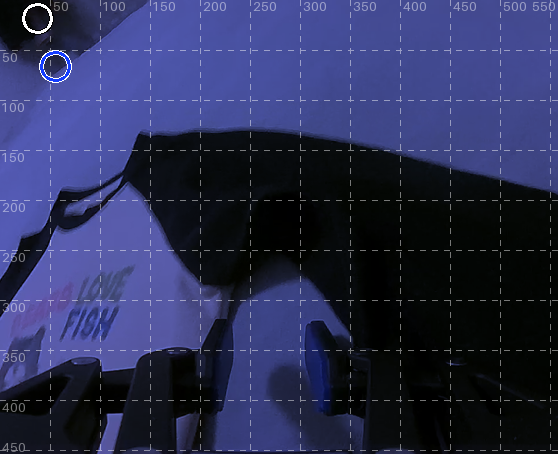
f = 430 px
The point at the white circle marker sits 2143mm from the camera.
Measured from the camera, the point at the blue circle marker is 2512mm away.
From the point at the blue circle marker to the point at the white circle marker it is 421mm.
